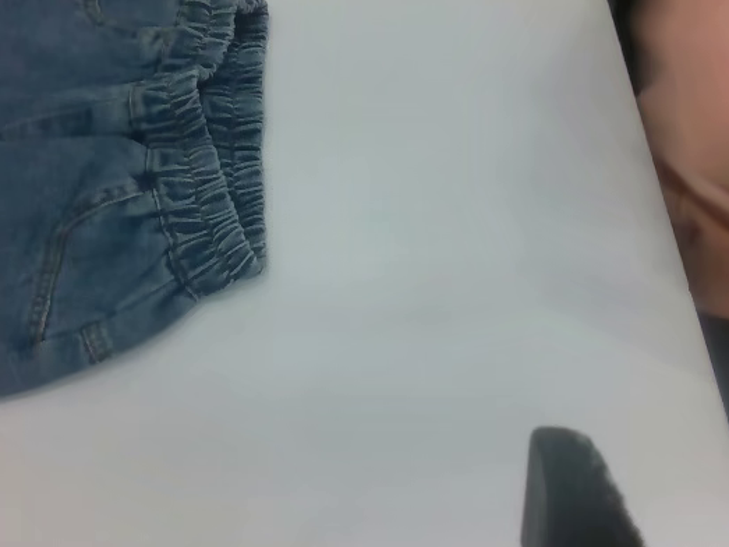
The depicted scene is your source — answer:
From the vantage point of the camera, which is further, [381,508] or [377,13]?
[377,13]

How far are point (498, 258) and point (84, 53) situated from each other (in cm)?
29.8

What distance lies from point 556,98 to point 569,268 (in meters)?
0.130

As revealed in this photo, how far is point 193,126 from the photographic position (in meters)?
0.531

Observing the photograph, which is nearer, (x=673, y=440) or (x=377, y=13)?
(x=673, y=440)

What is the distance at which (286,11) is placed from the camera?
608mm

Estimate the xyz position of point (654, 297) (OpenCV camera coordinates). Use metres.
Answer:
(0.162, 0.014, 0.479)

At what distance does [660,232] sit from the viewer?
0.501 meters

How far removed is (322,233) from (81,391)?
0.162m

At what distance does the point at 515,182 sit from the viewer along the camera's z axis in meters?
0.523

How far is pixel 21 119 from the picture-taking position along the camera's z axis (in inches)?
20.35

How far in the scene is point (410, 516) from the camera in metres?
0.421

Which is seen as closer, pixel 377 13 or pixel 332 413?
pixel 332 413

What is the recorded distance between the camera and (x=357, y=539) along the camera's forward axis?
416 millimetres

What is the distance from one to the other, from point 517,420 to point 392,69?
10.22 inches

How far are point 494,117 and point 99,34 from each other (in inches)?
10.43

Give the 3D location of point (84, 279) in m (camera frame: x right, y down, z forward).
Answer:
(-0.157, 0.003, 0.477)

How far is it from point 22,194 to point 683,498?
1.301ft

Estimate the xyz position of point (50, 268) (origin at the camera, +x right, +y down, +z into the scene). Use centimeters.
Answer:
(-17.7, -0.3, 48.0)

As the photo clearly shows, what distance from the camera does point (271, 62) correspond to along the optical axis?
58.2cm

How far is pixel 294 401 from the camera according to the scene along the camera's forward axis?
453mm
